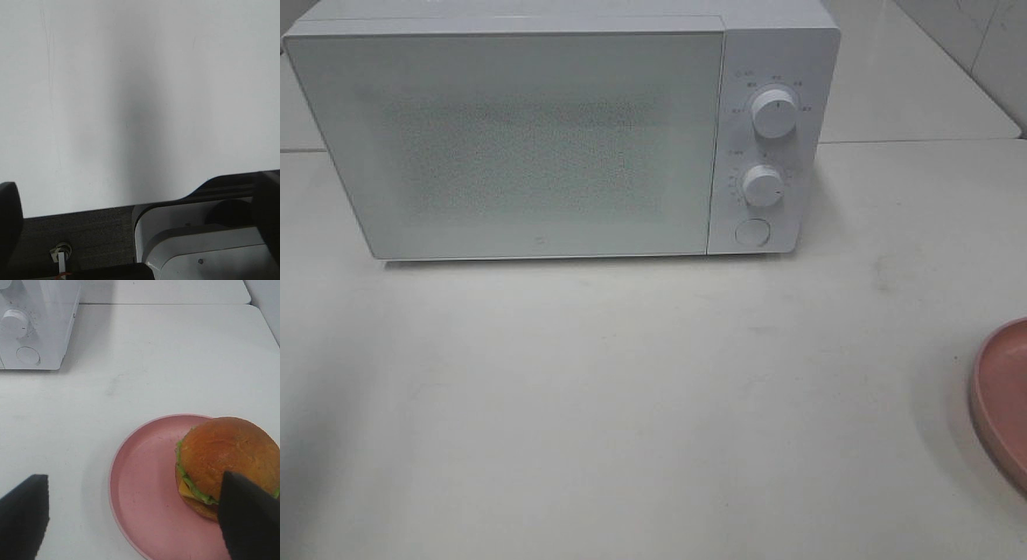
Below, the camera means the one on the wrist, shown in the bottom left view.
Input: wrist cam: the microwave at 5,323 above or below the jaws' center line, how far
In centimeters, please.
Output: up by 3.9 centimetres
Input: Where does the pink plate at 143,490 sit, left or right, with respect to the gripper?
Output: right
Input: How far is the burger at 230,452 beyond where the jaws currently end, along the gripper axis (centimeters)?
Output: 16.4 centimetres
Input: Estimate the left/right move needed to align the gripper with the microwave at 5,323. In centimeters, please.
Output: left by 17.3 centimetres
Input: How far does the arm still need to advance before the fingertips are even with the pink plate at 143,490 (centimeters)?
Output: 22.0 centimetres
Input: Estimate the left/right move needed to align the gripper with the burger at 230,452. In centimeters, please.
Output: right by 9.7 centimetres
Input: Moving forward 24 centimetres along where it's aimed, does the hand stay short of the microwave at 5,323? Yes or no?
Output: yes
